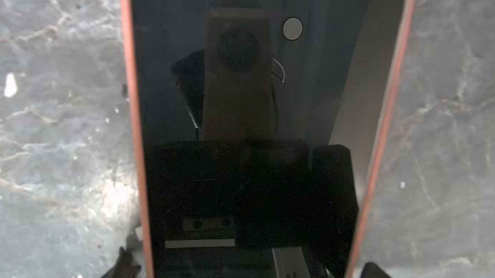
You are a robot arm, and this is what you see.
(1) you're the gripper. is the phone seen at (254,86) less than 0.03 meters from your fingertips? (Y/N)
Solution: N
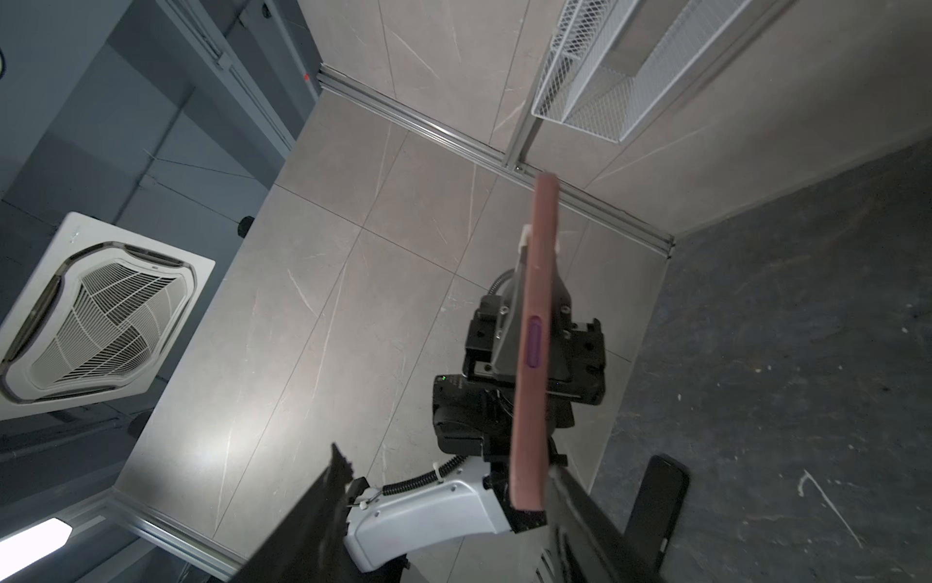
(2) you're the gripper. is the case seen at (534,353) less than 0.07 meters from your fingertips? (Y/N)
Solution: Y
